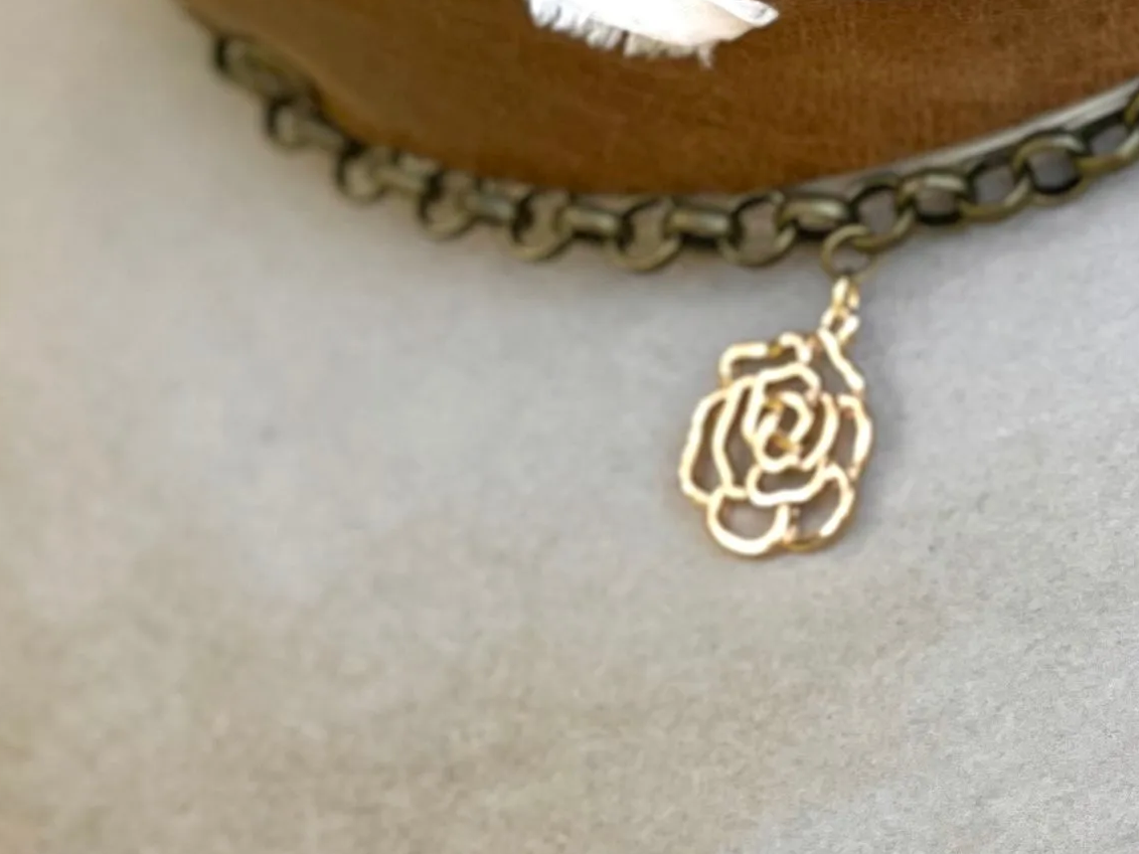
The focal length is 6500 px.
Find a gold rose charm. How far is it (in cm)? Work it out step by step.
Position in the image: (781, 439)
Opposite edges: (737, 560), (841, 281)
Size in the image = √((841 − 737)² + (560 − 281)²) = 298 px
Real size ≈ 2.7 cm
Distance from the camera = focal length × real size / size in the image = 6500 × 2.7 / 298 = 58.9 cm
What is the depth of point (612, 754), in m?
0.592
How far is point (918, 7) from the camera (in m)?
0.575
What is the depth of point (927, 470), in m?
0.588
